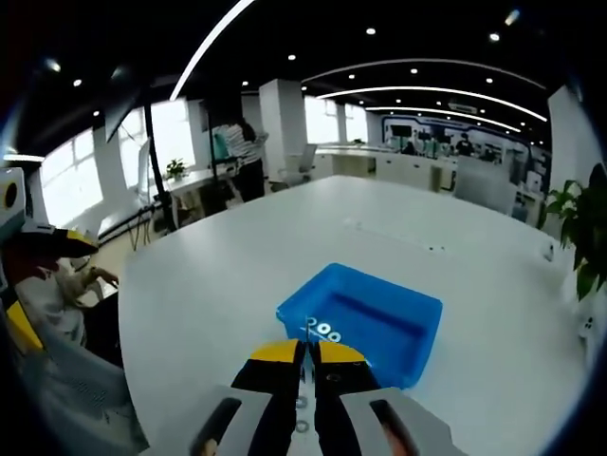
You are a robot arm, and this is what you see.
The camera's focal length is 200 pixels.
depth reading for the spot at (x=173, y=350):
0.21 m.
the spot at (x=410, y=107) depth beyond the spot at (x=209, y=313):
3.57 m.
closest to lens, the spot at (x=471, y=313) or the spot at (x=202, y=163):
The spot at (x=471, y=313).
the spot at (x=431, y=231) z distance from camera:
0.46 m.
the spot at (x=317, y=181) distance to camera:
1.02 m.
